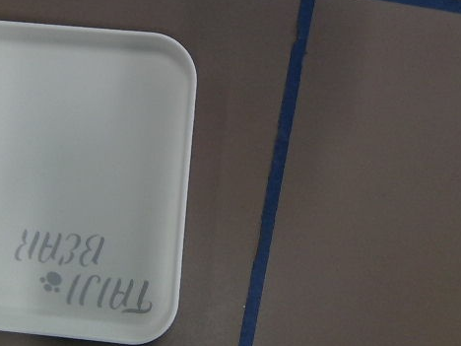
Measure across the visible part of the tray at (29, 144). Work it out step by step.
Real span ≈ 22.8 cm
Opposite edges: (10, 330), (34, 23)
Span in pixels = √((34 − 10)² + (330 − 23)²) = 308 px
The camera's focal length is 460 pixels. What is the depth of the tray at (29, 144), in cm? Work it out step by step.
Distance = focal length × real span / span in pixels = 460 × 22.8 / 308 = 34.1 cm
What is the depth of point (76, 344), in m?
0.343
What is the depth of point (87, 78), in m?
0.336
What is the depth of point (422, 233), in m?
0.332
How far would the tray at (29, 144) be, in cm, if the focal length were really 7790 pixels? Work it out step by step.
Distance = focal length × real span / span in pixels = 7790 × 22.8 / 308 = 576.7 cm
